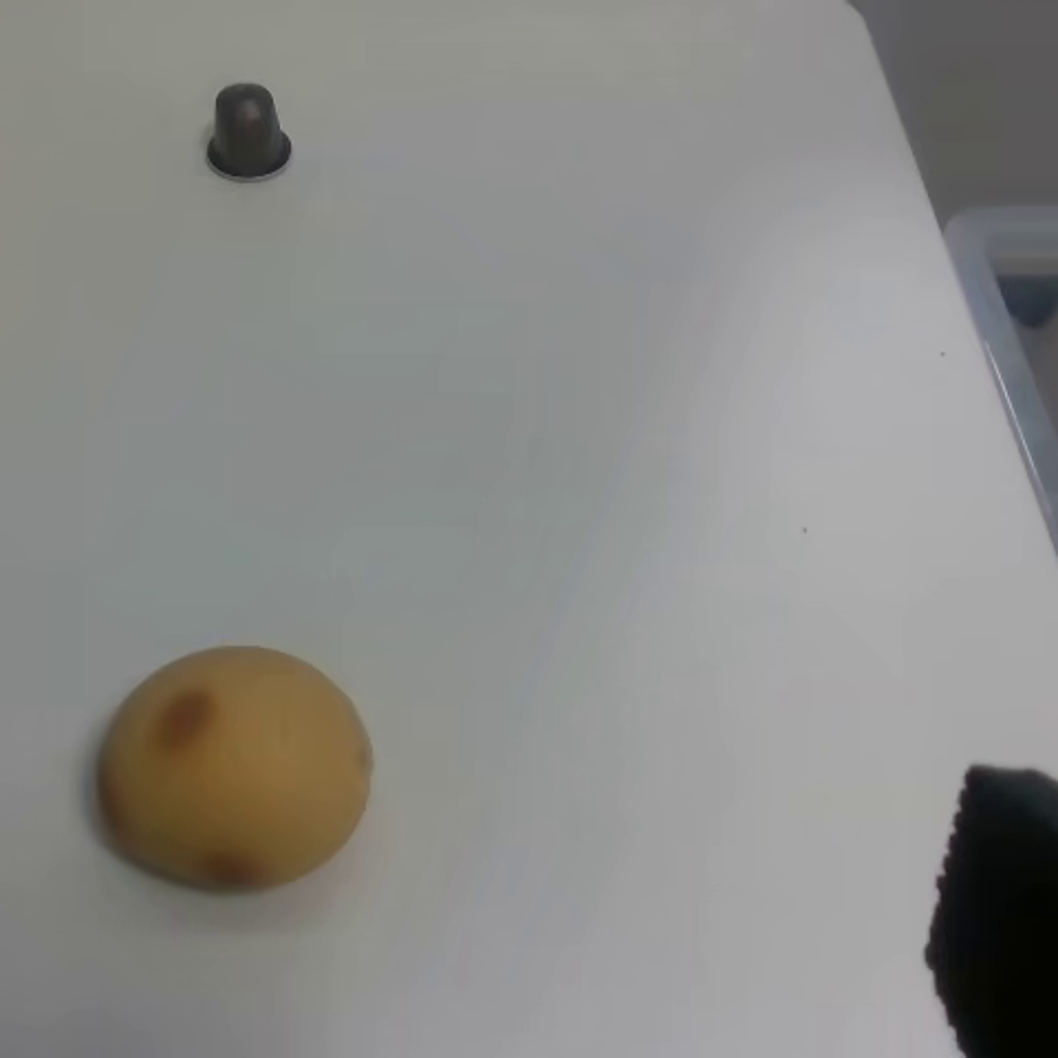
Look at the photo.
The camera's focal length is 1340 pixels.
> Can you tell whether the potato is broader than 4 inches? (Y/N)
N
